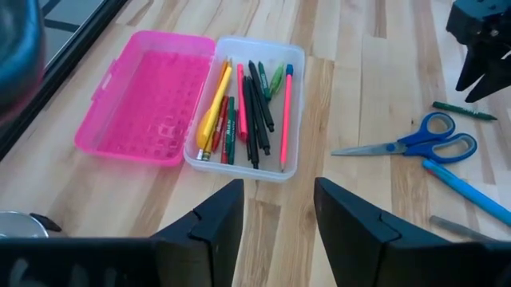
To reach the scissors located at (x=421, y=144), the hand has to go right.
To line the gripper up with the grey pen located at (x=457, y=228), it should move 22 cm to the right and 14 cm down.
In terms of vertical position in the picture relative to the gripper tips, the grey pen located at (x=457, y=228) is further down.
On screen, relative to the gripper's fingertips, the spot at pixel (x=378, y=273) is lower.
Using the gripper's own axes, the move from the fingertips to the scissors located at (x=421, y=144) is 21 cm to the right, 6 cm down and 23 cm forward.
